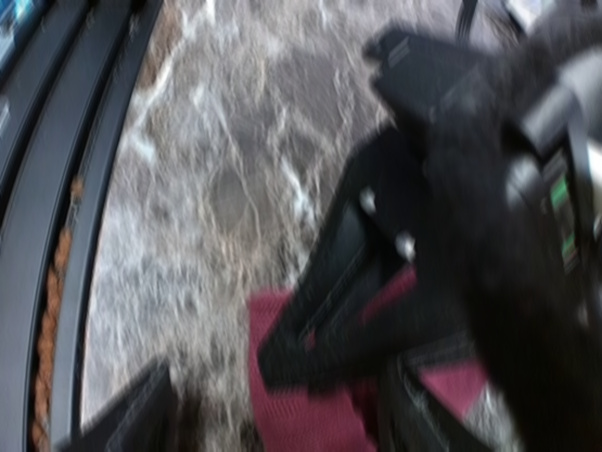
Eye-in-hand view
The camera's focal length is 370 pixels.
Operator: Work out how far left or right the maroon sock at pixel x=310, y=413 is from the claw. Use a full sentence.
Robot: Laterally, the maroon sock at pixel x=310, y=413 lies away from the gripper tips by 1.0 centimeters to the right.
